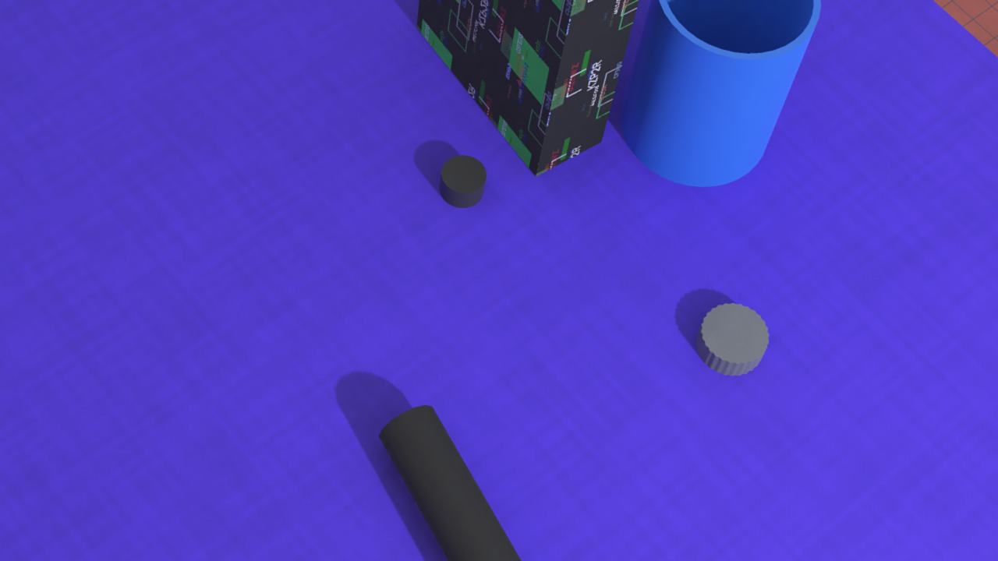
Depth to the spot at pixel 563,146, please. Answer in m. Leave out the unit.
0.773
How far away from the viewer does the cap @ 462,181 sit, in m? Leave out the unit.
0.761
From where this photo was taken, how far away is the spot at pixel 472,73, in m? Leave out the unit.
0.786
